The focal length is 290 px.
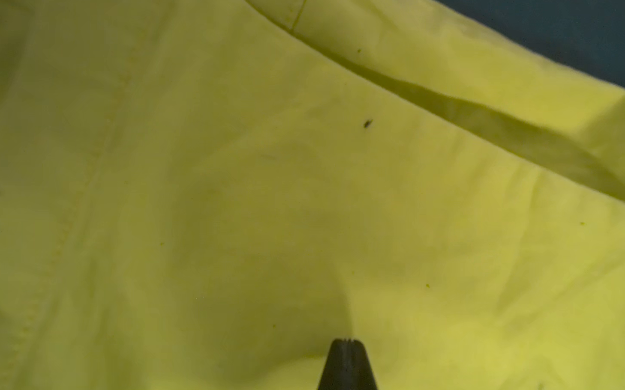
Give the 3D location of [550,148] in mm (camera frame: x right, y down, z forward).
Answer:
(100, -18, 109)

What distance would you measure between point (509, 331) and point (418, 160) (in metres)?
0.075

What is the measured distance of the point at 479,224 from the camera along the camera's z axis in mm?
106

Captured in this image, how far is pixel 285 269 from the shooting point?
0.356 ft

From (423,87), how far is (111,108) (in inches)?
4.03

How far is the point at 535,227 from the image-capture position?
0.350 ft

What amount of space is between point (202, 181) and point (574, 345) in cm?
16.3

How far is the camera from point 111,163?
0.094 m

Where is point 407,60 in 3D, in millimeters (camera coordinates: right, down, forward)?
(35, -46, 102)

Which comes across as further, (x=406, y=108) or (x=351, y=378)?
(x=406, y=108)

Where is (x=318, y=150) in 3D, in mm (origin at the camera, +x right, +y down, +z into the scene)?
(3, -15, 105)

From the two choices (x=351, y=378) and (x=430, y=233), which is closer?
(x=351, y=378)

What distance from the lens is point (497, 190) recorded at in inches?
4.18

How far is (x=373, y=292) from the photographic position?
4.29 inches

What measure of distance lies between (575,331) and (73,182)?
192 millimetres

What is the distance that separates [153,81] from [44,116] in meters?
0.029

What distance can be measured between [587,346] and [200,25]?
19.2cm

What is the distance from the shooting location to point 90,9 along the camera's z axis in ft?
0.296

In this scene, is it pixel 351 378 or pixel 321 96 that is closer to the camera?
pixel 351 378

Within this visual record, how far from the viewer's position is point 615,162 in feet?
0.361

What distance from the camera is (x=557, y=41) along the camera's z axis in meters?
0.119
